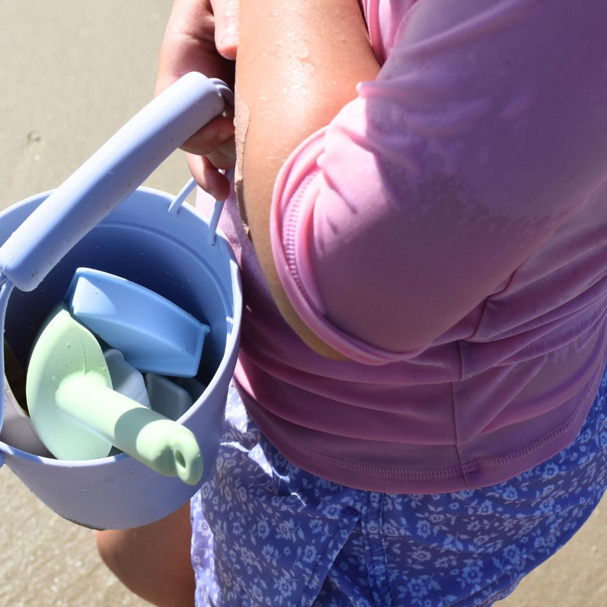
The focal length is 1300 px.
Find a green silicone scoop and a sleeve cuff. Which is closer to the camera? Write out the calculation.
Green silicone scoop: at (98, 407), depth ≈ 69.8 cm
Sleeve cuff: at (301, 247), depth ≈ 58.7 cm
Comparison: 58.7 < 69.8
Closer to the camera: sleeve cuff
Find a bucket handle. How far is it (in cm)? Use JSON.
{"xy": [68, 228], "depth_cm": 63.9}
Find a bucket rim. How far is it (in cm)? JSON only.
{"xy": [95, 462], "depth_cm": 67.6}
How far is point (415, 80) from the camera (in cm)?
54.5
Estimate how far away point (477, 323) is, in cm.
66.7
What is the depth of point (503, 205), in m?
0.546
